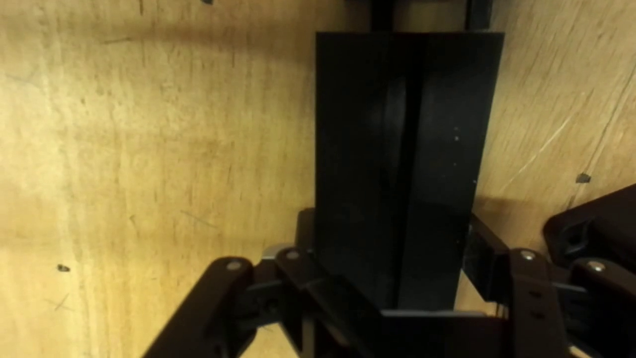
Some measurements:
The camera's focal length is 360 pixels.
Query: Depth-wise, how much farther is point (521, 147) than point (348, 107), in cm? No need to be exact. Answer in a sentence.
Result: It's 2 cm deeper.
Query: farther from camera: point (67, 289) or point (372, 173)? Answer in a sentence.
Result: The farther one is point (67, 289).
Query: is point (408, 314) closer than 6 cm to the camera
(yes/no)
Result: No
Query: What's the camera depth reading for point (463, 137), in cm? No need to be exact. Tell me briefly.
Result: 14 cm, roughly.
